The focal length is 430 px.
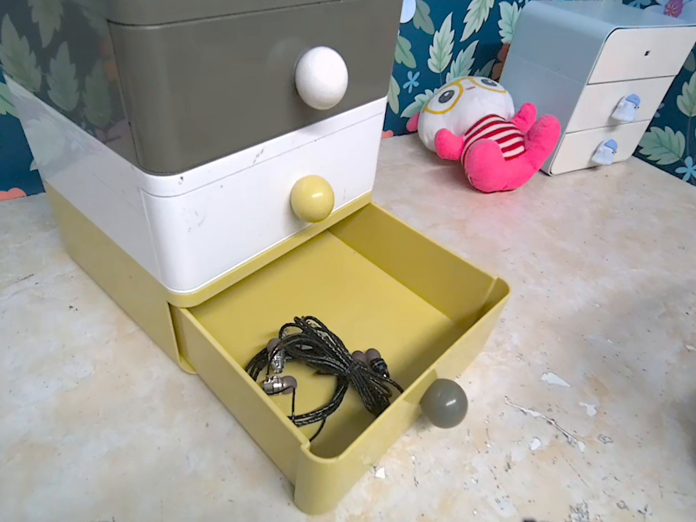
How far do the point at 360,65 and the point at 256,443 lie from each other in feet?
0.760

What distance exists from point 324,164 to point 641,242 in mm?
425

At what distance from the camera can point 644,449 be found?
0.980ft

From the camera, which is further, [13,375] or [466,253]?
[466,253]

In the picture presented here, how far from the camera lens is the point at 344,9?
0.820 ft

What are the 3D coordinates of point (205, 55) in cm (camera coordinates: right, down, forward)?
(-6.5, -8.5, 19.9)

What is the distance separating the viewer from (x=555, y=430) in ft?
0.993

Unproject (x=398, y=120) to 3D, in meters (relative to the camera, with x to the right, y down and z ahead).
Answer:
(0.074, -0.201, 0.694)

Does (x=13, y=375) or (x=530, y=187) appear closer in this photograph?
(x=13, y=375)

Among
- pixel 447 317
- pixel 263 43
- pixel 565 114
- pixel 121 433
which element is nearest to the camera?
pixel 263 43

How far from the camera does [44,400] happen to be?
0.890ft

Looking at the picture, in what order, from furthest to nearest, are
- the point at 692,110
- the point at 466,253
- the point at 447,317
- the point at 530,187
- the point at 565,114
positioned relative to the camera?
the point at 692,110 → the point at 530,187 → the point at 565,114 → the point at 466,253 → the point at 447,317

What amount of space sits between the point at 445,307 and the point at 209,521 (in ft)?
0.756

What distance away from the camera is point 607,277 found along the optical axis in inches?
17.92

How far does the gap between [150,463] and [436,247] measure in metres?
0.247

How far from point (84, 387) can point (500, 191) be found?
510 millimetres

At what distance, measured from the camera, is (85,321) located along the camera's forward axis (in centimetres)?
32.7

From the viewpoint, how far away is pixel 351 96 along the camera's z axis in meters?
0.285

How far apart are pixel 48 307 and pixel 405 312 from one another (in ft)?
0.955

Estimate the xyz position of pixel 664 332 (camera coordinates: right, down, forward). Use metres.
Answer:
(0.281, 0.062, 0.397)

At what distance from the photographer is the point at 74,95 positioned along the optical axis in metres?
0.229

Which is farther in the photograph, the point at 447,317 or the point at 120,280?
the point at 447,317

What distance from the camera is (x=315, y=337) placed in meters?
0.292
